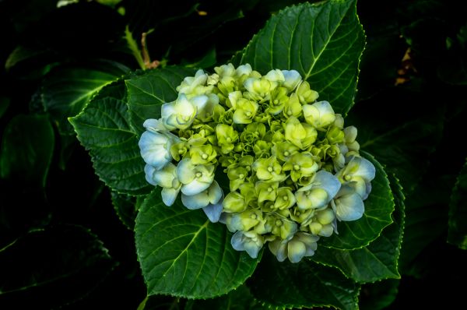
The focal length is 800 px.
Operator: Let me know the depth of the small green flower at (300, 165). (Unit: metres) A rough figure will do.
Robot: Approximately 0.45 m.
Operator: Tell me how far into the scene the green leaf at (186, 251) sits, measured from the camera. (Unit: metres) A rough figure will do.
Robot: 0.49 m or so.
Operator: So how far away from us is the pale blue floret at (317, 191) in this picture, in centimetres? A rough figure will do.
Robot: Close to 45 cm.
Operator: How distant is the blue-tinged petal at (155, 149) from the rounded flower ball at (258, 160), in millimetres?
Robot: Approximately 64 mm.
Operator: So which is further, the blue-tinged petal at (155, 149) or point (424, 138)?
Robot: Point (424, 138) sits farther back.
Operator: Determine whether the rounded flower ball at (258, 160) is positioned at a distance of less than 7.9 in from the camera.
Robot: nope
